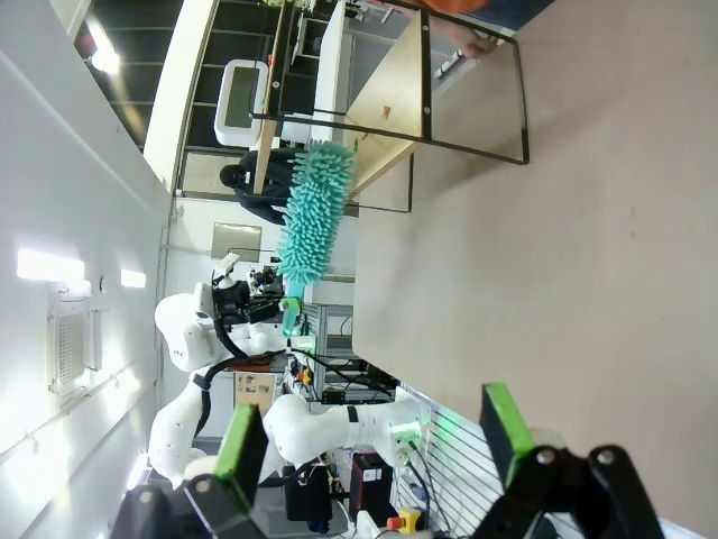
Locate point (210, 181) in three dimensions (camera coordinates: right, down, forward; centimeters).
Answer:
(-207.1, -133.0, 523.5)

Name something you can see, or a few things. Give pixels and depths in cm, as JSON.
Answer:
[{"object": "shelf", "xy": [381, 107], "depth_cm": 58.4}]

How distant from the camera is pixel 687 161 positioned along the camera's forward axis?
26.2 centimetres

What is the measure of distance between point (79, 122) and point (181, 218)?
2.898m

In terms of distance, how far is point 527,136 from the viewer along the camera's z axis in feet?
1.619

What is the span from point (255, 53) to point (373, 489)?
5.709 m

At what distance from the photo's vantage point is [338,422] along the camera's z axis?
0.983 m

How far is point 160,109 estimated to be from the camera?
4.738m

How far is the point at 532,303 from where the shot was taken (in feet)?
1.568

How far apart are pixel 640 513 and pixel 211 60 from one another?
6.308 metres

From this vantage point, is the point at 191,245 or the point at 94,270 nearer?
the point at 94,270

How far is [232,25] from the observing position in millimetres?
5024

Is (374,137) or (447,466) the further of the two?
(447,466)

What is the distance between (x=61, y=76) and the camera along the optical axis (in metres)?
1.868

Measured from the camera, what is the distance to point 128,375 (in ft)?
12.874

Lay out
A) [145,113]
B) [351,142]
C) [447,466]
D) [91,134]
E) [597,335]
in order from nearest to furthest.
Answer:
[597,335] < [351,142] < [447,466] < [91,134] < [145,113]

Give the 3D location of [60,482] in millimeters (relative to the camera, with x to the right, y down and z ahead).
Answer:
(-2144, 1466, 2037)

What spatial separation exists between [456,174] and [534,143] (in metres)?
0.215
